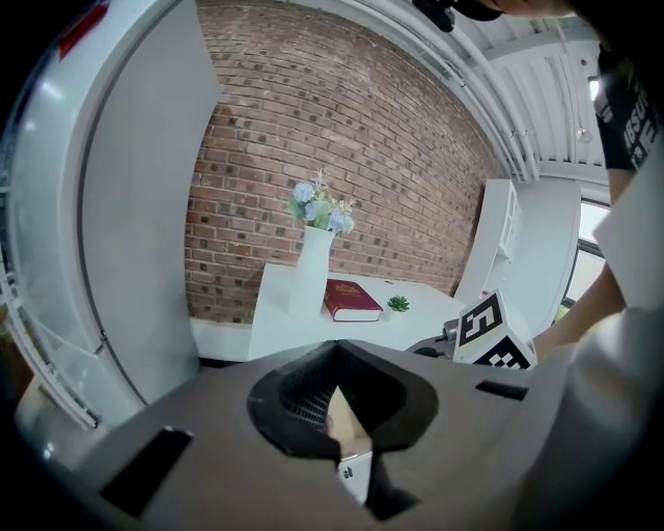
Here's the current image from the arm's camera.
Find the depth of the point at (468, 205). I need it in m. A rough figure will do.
Maybe 1.17 m.
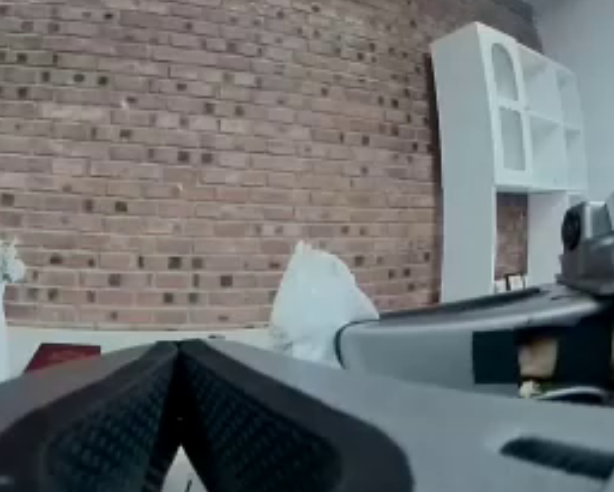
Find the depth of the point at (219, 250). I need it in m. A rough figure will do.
Maybe 1.22 m.
